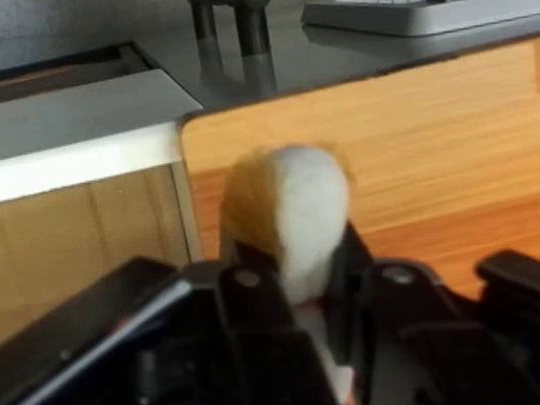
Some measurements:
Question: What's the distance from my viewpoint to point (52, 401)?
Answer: 9.8 cm

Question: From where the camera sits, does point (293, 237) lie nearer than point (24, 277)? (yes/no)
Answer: yes

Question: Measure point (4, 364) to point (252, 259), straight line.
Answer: 6.1 cm

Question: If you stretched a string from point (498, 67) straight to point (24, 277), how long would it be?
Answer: 19.2 cm

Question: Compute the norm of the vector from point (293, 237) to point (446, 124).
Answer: 8.6 cm

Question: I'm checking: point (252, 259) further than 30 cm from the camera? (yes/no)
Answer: no

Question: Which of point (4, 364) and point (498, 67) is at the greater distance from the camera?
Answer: point (498, 67)

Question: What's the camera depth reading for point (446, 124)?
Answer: 21.8 cm

